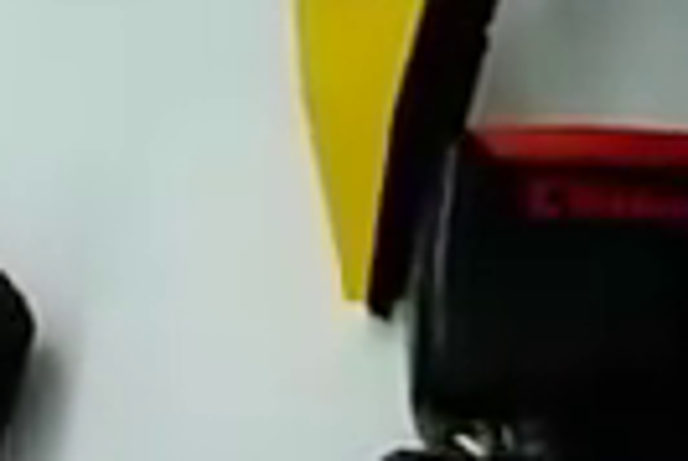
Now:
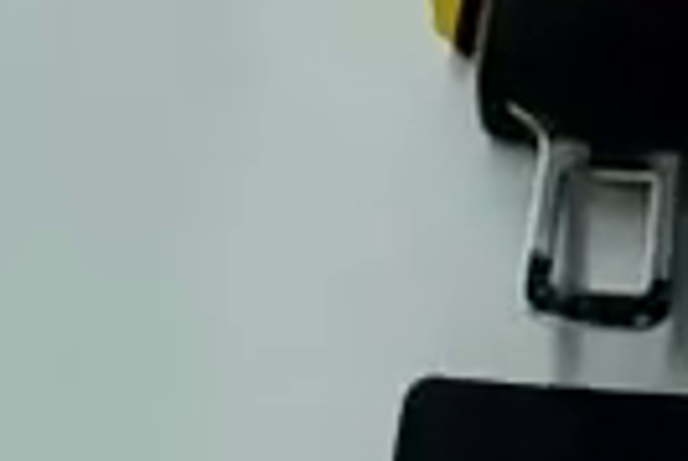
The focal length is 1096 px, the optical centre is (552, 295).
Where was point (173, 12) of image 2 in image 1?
out of view
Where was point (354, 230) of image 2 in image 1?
out of view
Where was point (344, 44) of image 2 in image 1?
out of view
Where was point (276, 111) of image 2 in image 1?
out of view
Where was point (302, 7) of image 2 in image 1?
out of view
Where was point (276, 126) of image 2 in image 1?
out of view
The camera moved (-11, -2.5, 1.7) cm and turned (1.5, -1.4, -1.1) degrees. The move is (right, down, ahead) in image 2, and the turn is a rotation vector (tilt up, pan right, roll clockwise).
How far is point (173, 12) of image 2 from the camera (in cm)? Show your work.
Same point in image 1: out of view, so can't triangulate
Depth ≈ 21.5 cm
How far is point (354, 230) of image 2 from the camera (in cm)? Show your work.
Same point in image 1: out of view, so can't triangulate
Depth ≈ 18.1 cm
